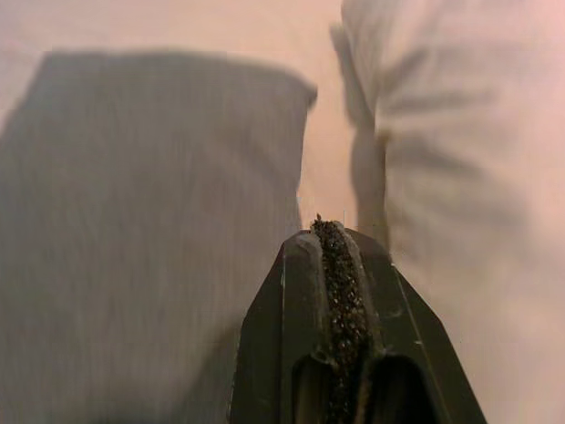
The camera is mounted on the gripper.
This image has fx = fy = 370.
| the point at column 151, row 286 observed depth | 18 cm |
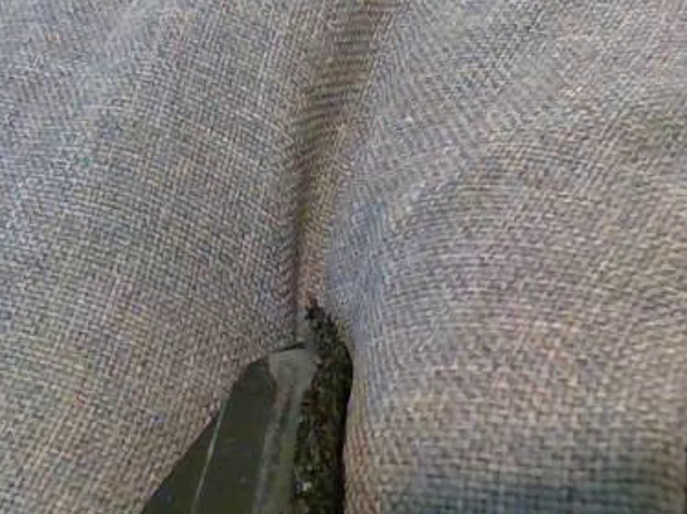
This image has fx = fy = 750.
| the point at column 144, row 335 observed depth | 9 cm |
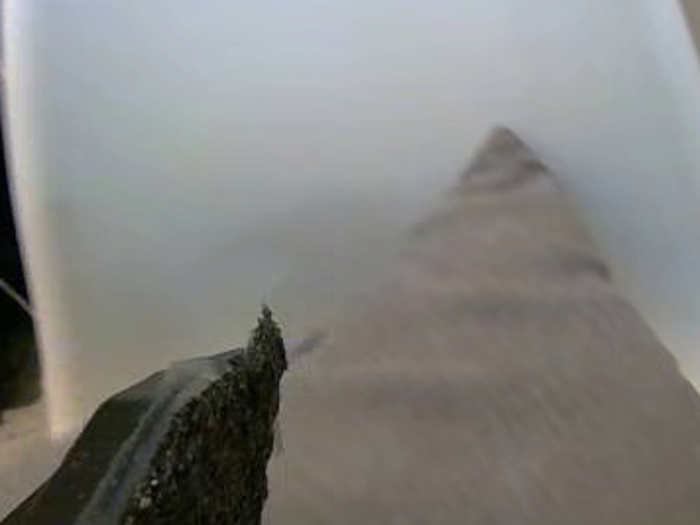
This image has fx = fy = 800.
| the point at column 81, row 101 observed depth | 40 cm |
